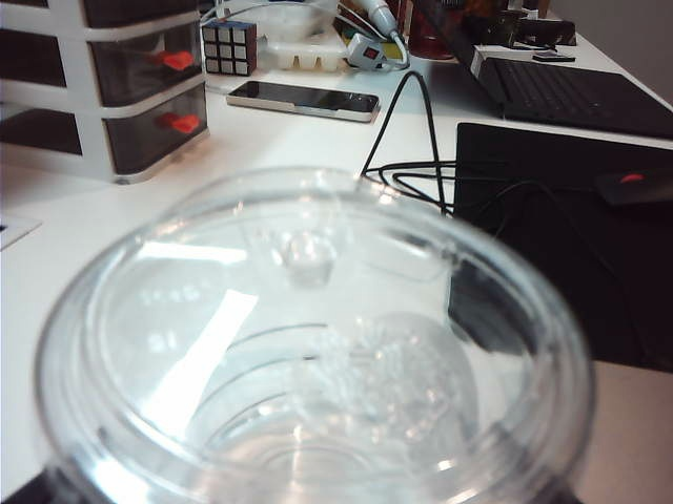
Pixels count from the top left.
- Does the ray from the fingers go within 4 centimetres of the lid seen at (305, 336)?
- no
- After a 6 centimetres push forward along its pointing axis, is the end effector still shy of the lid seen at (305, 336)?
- yes
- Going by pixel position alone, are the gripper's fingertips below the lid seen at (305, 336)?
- yes
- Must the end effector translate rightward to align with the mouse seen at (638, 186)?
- yes
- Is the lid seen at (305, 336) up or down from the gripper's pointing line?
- down
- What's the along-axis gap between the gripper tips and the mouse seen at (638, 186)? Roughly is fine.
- 28 centimetres
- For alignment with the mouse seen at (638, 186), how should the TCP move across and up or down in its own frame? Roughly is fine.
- right 23 centimetres, then down 5 centimetres
